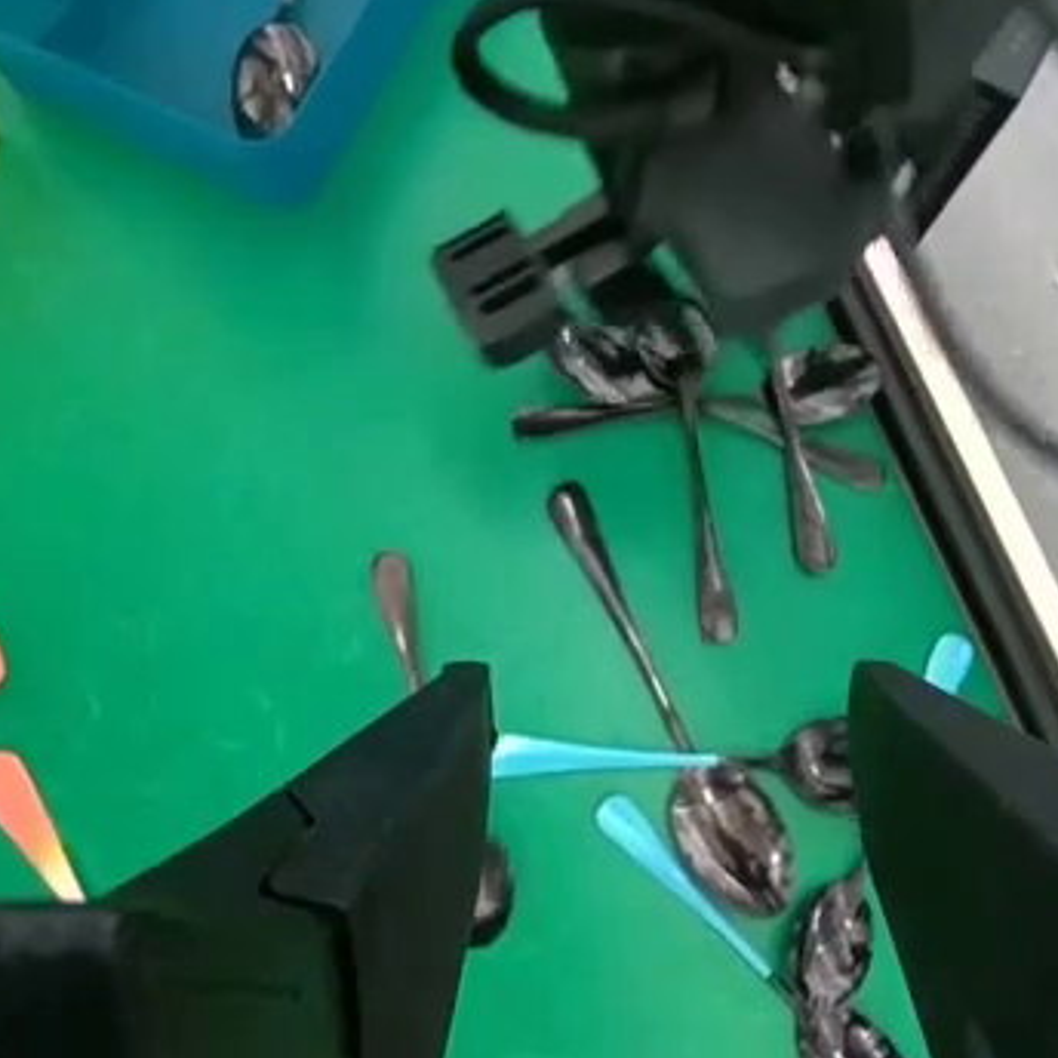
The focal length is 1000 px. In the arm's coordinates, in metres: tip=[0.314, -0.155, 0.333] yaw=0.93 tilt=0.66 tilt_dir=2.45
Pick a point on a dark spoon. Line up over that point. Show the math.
Dark spoon: at (727, 828)
Going straight down, the gripper lands at: (554, 812)
Offset right in the picture ~ 0.073 m
Offset up in the picture ~ -0.006 m
Picture right, in the arm's axes = (cos(yaw), sin(yaw)) = (cos(0.93), sin(0.93)) = (0.598, 0.802)
Picture up, in the arm's axes = (-sin(yaw), cos(yaw)) = (-0.802, 0.598)
Move = offset right * picture right + offset up * picture up = 0.073 * (0.598, 0.802) + (-0.006) * (-0.802, 0.598) = (0.048, 0.055) m
Goal = tip + move = (0.314, -0.155) + (0.048, 0.055) = (0.362, -0.100) m
Distance to move = sqrt(0.048**2 + 0.055**2) = 0.073 m
Already lined up (within 0.02 m)? 0.073 >= 0.02, so no
